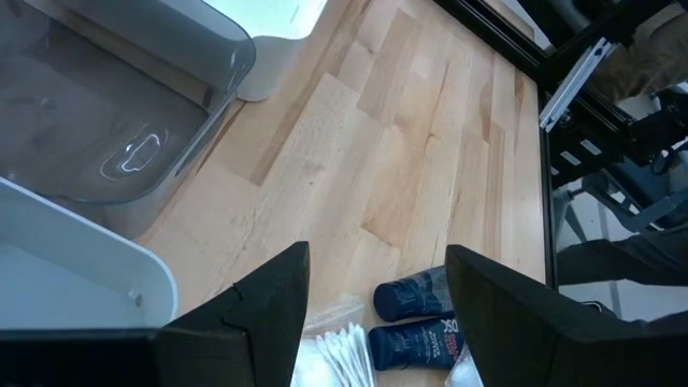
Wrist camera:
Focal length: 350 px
[INFO] range to the point at [159, 140] (millimetres): 244
[INFO] farther object (the point at [662, 25] | the point at [252, 319]): point at [662, 25]
[INFO] measured depth of the point at [639, 203] (millimetres): 1369
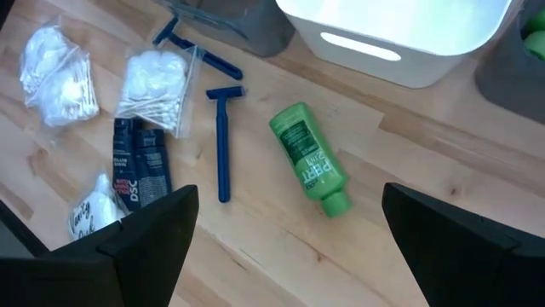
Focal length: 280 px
[INFO] range to the point at [60, 44] (millimetres): 351
[INFO] farther object (the point at [85, 68] | the point at [410, 246]): point at [85, 68]
[INFO] measured depth of the point at [19, 187] (millimetres): 374
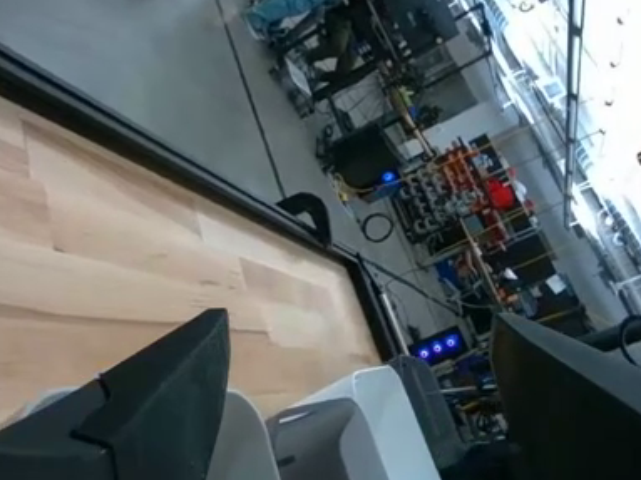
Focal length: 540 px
[INFO] range to the point at [164, 437] (millimetres): 73
[INFO] farther object (the point at [566, 77] | the point at [104, 2]): point at [566, 77]
[INFO] measured depth of the point at [86, 156] (millimetres): 352
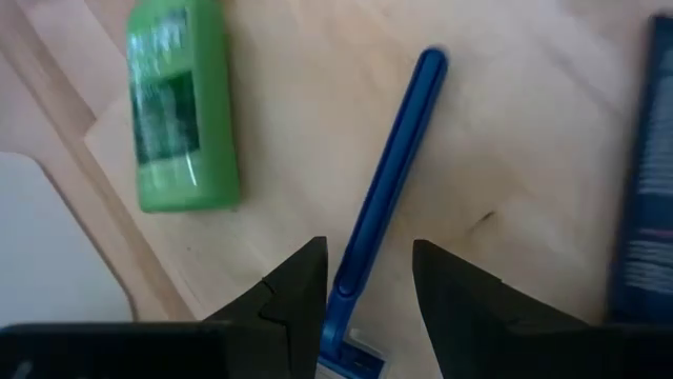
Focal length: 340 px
[INFO] range to the point at [189, 233] (millimetres): 147
[INFO] farther object (the point at [541, 162] | the point at [237, 176]): point at [237, 176]
[INFO] measured depth of the point at [216, 264] (millimetres): 143
